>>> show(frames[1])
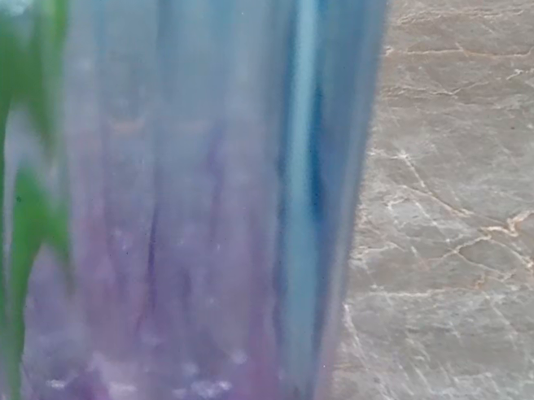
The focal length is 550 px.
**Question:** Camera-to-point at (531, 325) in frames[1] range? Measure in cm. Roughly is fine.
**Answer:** Approx. 23cm.

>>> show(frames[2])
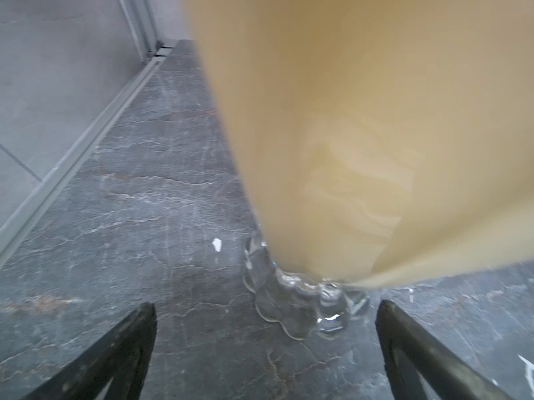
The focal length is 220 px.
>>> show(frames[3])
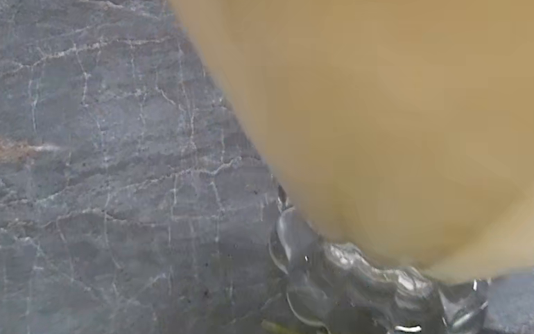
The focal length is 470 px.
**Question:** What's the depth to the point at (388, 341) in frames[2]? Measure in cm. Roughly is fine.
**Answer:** Approx. 9cm.

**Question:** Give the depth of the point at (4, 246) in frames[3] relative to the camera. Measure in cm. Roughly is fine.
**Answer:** Approx. 20cm.

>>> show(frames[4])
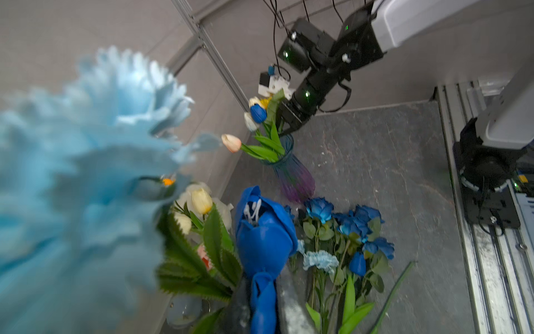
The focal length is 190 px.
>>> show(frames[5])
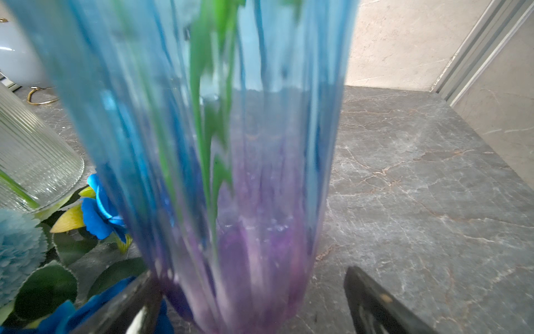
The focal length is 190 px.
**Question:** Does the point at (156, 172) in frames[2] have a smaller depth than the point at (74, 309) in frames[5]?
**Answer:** No.

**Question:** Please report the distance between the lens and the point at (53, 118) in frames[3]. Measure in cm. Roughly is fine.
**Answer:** Approx. 23cm.

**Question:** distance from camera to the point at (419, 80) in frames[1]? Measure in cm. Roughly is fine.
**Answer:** Approx. 33cm.

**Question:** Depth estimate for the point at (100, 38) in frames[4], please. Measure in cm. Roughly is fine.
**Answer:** Approx. 48cm.

